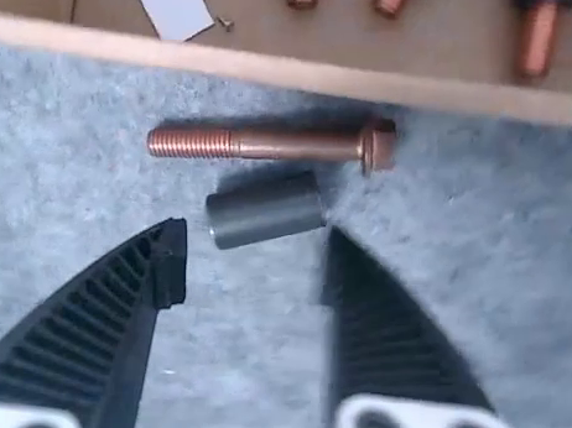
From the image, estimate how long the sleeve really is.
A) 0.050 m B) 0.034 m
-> B)
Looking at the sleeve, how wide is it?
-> 0.017 m.
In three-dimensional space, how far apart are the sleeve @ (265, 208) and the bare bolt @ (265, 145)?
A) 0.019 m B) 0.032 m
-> A)
